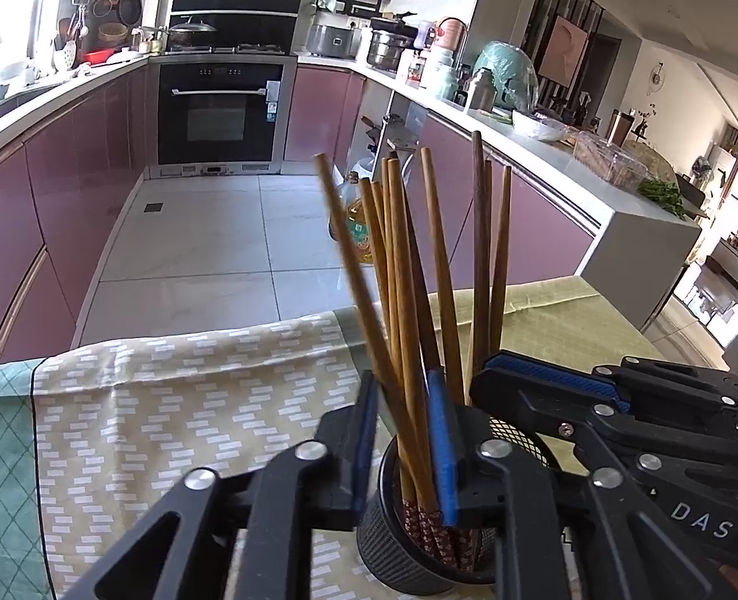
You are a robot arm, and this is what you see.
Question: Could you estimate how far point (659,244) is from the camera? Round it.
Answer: Maybe 0.7 m.

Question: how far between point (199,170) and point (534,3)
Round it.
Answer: It comes to 3.1 m.

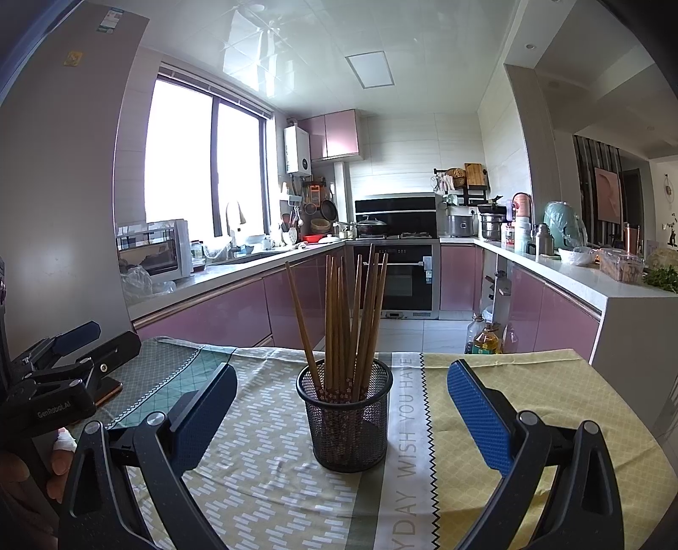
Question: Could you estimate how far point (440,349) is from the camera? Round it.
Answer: Maybe 1.9 m.

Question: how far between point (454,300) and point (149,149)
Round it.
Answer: It comes to 2.7 m.

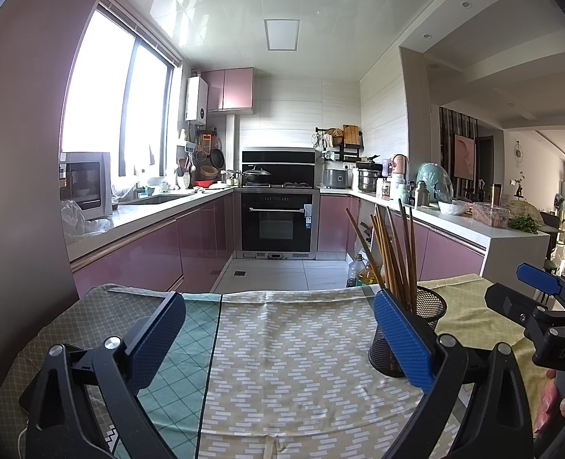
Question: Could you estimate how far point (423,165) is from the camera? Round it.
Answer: Maybe 1.6 m.

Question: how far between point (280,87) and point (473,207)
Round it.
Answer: It comes to 2.6 m.

